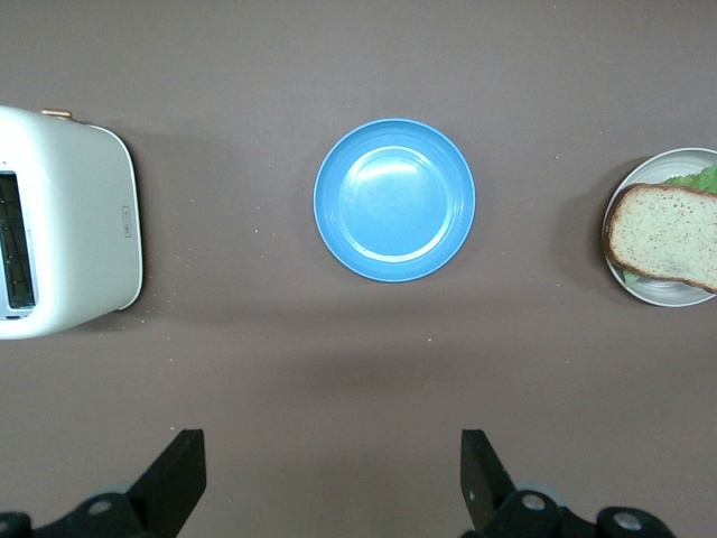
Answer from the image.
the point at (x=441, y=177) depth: 54.4 cm
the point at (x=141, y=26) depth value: 52.5 cm
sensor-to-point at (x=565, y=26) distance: 52.6 cm
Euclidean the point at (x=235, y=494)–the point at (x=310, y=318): 28.5 cm
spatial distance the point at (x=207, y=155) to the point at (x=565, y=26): 47.0 cm
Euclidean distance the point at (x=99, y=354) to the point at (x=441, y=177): 51.7 cm
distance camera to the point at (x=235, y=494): 62.2 cm
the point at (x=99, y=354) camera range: 58.9 cm
